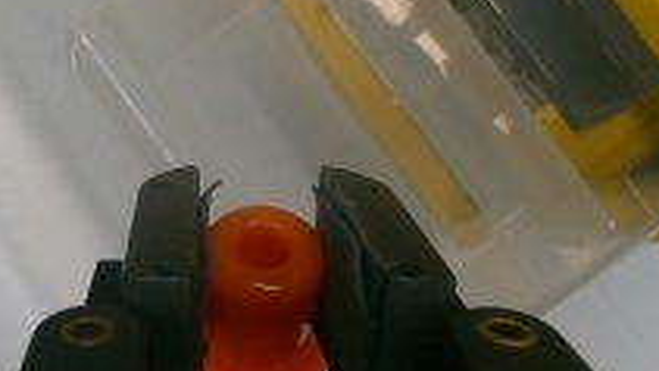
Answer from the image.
How far back from the lens is the point at (14, 116)? No need to be exact. 0.34 metres
Camera distance of the point at (632, 341)? No need to be exact. 0.38 metres
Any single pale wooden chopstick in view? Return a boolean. false
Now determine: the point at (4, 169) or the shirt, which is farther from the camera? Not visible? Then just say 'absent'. absent
